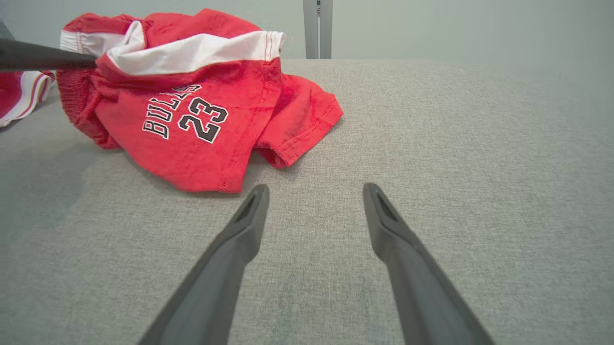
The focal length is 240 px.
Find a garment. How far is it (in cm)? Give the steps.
Location: (191, 96)
Endpoints: (61, 96), (338, 104)
Size in the image = √((338 − 61)² + (104 − 96)²) = 277 px
Actual size ≈ 26.4 cm
Depth = focal length × actual size / size in the image = 240 × 26.4 / 277 = 22.9 cm
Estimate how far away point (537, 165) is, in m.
0.20
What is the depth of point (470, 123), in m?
0.25
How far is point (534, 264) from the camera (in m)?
0.15
